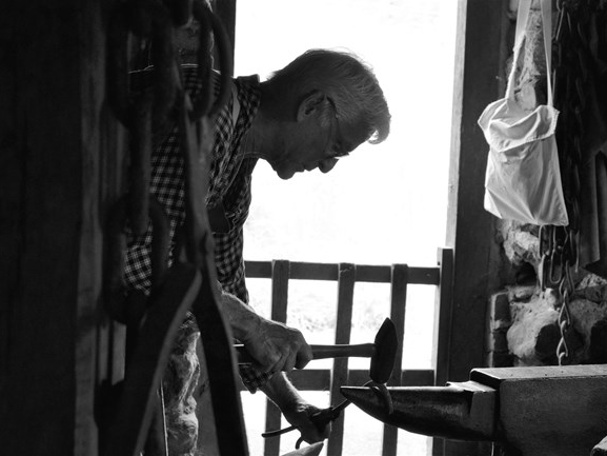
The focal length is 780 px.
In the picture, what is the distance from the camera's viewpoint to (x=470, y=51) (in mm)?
3160

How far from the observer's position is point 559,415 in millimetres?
1407

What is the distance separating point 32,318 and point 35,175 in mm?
127

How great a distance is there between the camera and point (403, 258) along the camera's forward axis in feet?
22.0

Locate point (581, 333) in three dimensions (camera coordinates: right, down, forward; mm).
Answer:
(997, 378, 2782)

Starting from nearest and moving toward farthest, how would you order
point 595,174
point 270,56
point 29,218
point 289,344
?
point 29,218 → point 289,344 → point 595,174 → point 270,56

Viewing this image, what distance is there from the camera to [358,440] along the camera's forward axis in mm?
4490

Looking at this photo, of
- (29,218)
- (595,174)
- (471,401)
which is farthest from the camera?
(595,174)

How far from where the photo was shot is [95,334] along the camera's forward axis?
0.70 m

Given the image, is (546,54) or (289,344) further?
(546,54)

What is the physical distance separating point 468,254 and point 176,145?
2.04 meters

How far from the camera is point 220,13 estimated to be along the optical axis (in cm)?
296

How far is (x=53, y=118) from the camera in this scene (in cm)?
69

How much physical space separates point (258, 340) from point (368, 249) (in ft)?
16.9

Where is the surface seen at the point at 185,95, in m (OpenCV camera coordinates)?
(-0.10, -0.12, 0.68)

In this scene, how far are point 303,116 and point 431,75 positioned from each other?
505 cm

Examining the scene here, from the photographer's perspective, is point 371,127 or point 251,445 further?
point 251,445

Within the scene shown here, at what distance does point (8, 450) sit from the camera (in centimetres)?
69

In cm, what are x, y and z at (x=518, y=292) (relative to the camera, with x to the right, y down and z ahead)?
(88, 26, 318)

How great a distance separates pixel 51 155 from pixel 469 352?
2.84 meters

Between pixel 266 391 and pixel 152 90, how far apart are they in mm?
1624

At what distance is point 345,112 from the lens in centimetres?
192

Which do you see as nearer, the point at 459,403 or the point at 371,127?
the point at 459,403
